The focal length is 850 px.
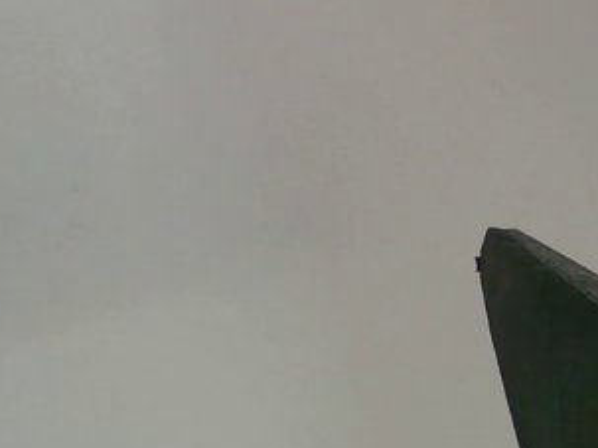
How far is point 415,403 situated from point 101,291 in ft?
0.468

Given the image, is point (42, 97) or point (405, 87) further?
point (405, 87)

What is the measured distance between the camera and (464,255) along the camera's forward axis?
40.4 cm

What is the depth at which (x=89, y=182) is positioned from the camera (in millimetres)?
378

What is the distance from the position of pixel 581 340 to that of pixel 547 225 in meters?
0.321

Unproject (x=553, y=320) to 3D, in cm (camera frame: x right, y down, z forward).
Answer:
(3.4, 1.3, 12.0)

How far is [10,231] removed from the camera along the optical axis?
0.363 meters

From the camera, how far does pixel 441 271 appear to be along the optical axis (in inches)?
15.72

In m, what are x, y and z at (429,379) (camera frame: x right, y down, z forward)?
(0.056, 0.067, 0.381)

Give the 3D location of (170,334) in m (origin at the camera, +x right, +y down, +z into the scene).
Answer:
(-0.055, 0.046, 0.363)

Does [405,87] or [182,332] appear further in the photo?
[405,87]

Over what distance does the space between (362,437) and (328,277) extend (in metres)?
0.069

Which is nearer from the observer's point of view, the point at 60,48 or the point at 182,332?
the point at 182,332

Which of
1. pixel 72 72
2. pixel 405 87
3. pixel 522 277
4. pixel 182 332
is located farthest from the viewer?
pixel 405 87

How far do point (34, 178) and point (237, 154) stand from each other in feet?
0.306

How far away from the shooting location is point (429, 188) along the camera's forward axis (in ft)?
1.356

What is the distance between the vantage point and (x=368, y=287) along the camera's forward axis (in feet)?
1.277

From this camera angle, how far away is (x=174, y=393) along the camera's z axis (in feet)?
1.167

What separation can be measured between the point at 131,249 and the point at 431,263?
0.449 feet

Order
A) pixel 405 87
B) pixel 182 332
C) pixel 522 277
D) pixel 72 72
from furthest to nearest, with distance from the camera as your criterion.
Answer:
pixel 405 87 > pixel 72 72 > pixel 182 332 > pixel 522 277

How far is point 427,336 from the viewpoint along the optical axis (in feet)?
1.271

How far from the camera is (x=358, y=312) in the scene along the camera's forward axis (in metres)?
0.384

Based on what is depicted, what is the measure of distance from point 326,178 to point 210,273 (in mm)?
73
